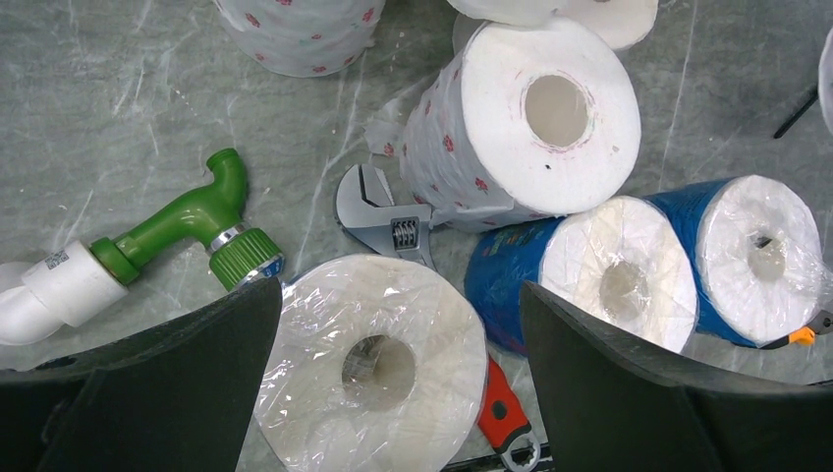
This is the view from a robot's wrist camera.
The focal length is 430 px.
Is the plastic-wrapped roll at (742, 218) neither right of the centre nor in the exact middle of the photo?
no
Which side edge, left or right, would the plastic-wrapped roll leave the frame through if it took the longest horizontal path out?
left
